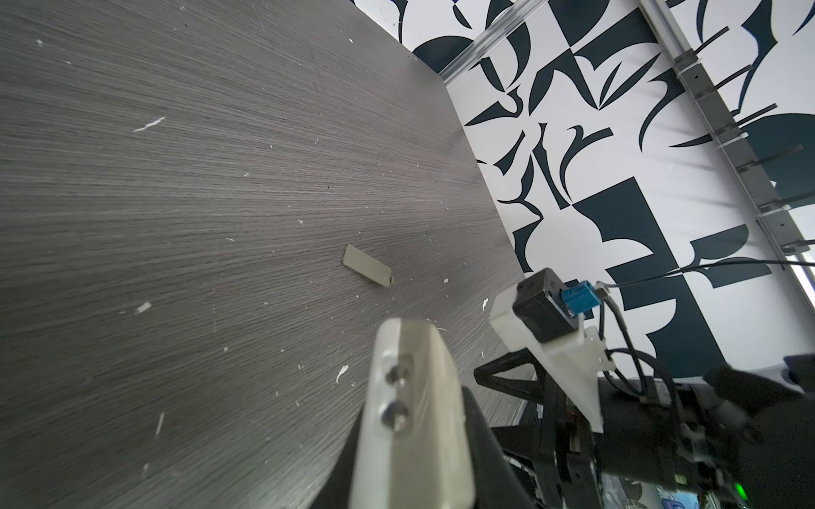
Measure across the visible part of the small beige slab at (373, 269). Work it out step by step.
Actual size ≈ 6.0 cm
Edges: (344, 253), (393, 281)
Size in pixels = √((393 - 344)² + (281 - 253)²) = 56 px
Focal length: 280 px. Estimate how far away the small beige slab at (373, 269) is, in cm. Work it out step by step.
Depth = focal length × actual size / size in pixels = 280 × 6.0 / 56 = 30.0 cm
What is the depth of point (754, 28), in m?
0.524
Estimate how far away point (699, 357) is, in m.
0.602
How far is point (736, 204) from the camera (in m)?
0.554
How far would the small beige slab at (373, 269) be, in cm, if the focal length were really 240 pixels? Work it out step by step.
Depth = focal length × actual size / size in pixels = 240 × 6.0 / 56 = 25.7 cm
